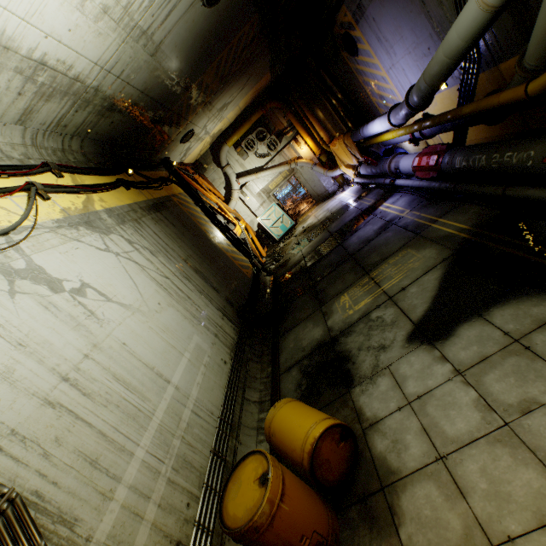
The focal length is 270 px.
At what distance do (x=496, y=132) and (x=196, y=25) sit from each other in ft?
25.5

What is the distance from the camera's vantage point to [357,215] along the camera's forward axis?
10.9 metres

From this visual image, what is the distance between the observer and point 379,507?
3025mm

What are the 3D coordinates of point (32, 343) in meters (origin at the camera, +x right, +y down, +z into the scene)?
(-2.89, 0.85, 3.29)

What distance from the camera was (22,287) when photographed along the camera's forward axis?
362cm

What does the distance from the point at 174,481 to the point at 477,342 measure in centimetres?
439

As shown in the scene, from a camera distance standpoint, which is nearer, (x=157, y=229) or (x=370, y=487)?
(x=370, y=487)

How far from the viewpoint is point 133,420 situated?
3646 millimetres

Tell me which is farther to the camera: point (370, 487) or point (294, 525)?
point (370, 487)

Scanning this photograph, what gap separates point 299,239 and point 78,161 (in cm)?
999

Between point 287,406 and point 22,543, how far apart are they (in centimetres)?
297

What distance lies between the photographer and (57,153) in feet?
20.2

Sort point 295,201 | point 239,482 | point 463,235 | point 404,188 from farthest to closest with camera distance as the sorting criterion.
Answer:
point 295,201 → point 404,188 → point 463,235 → point 239,482

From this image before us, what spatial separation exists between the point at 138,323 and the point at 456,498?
16.0 ft

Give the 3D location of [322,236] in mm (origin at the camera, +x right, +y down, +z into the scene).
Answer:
(2167, -1602, 12062)

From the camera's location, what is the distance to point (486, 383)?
3.20 m

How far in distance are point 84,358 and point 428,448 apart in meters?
4.42

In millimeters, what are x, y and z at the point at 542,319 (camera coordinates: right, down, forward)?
(3251, 561, 3297)

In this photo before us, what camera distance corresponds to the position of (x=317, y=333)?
6.51m

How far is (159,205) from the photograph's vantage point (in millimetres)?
8891

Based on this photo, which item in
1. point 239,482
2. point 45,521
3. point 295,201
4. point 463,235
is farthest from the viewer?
point 295,201

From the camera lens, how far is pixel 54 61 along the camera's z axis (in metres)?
4.61

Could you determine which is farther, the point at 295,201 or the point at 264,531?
the point at 295,201
